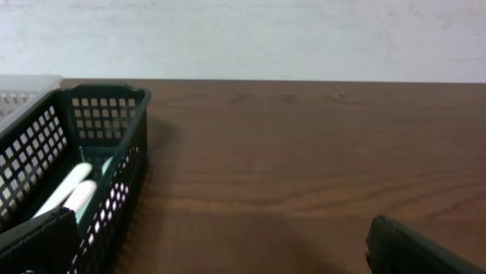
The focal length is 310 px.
- How far the fingers are from the dark green basket located at [122, 143]? Answer in a sentence.
- I'd put it at 22.3 centimeters.
